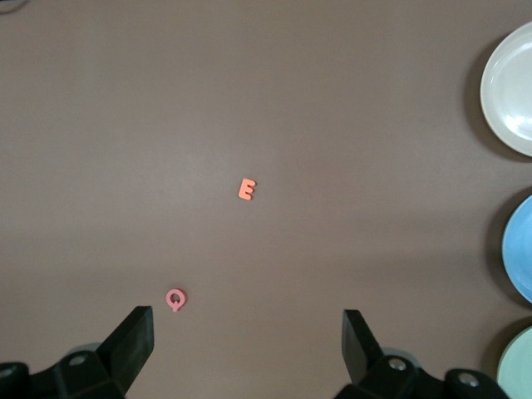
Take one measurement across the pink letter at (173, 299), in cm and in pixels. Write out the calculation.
True size ≈ 3.6 cm
Endpoints: (168, 305), (183, 291)
Apparent size = √((183 − 168)² + (305 − 291)²) = 21 px
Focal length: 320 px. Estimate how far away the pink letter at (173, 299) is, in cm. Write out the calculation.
Distance from the camera = focal length × true size ÷ apparent size = 320 × 3.6 ÷ 21 = 54.9 cm
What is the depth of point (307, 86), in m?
0.512
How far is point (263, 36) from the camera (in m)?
0.517
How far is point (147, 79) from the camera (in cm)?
54.2
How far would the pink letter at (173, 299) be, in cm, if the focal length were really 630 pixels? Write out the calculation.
Distance from the camera = focal length × true size ÷ apparent size = 630 × 3.6 ÷ 21 = 108.0 cm
